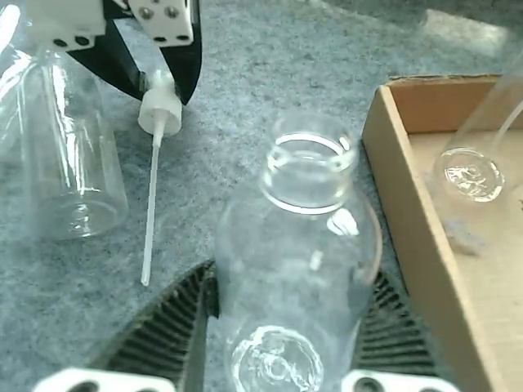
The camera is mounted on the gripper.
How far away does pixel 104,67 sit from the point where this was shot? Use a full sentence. From the lens, pixel 104,67 is about 7.3 inches away.
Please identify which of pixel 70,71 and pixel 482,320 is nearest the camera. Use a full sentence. Between pixel 70,71 and pixel 482,320, the one that comes first in depth is pixel 482,320.
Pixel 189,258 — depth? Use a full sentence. From where the picture was taken, pixel 189,258 is about 7.1 inches away.
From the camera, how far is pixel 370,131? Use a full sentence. The range from the camera to pixel 370,131 is 8.0 inches.
